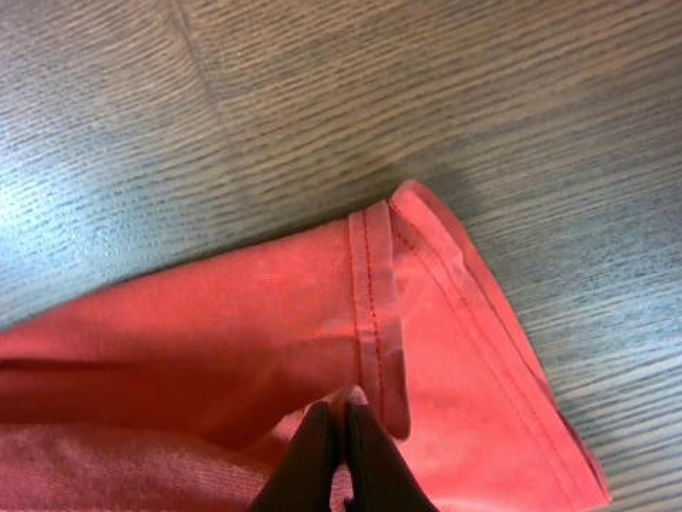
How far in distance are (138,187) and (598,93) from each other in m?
0.18

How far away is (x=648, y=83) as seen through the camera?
163 millimetres

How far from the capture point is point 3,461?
20.0 centimetres

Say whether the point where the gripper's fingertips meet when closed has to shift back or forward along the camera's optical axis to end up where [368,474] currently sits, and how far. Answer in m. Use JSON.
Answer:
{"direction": "back", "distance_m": 0.031}

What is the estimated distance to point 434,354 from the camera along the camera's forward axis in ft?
0.62

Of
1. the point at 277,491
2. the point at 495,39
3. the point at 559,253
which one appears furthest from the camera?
the point at 559,253

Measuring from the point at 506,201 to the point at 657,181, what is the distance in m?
0.06

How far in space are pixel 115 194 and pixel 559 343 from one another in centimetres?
19.3

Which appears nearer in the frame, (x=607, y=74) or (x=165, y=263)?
(x=607, y=74)

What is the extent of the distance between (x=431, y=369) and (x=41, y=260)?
0.17 meters

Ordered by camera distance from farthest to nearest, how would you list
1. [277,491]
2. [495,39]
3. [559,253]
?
[559,253], [495,39], [277,491]

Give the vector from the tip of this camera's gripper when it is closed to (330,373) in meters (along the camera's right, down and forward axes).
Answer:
(-0.006, 0.013, 0.094)

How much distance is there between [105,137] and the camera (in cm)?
17.8

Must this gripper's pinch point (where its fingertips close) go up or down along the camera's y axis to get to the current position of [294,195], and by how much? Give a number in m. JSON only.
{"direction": "up", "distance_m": 0.058}

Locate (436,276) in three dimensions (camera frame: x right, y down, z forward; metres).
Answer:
(0.038, 0.008, 0.180)

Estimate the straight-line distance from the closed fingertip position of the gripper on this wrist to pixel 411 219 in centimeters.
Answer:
9.7

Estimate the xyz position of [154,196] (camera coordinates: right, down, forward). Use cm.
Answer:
(-7.4, -2.3, 18.4)

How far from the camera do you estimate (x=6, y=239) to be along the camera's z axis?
7.55 inches

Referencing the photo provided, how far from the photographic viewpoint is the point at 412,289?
18.2 centimetres

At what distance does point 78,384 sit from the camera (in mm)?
201

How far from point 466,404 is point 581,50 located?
0.14 meters

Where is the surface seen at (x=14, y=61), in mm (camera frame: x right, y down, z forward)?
(-121, -72, 172)

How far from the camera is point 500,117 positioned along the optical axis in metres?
0.17

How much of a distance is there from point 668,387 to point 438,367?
0.10 meters

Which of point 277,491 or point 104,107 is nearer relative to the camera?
point 277,491

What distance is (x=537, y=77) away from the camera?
165mm

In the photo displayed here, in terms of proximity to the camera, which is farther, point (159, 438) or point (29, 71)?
point (159, 438)
